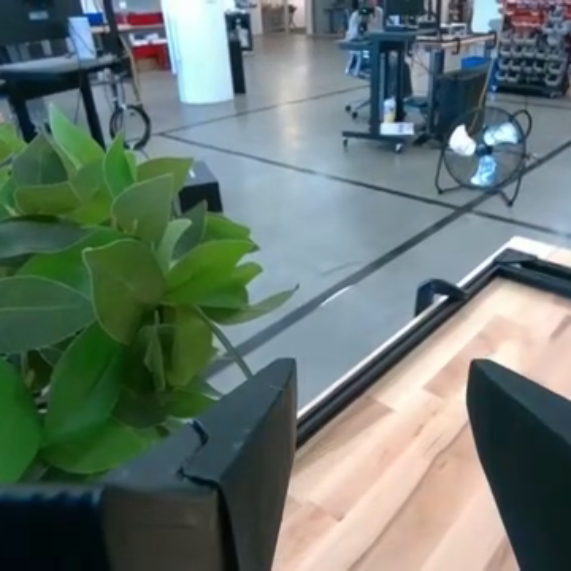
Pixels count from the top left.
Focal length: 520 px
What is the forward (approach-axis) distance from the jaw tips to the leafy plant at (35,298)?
1.4 in
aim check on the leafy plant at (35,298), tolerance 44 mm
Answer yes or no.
no
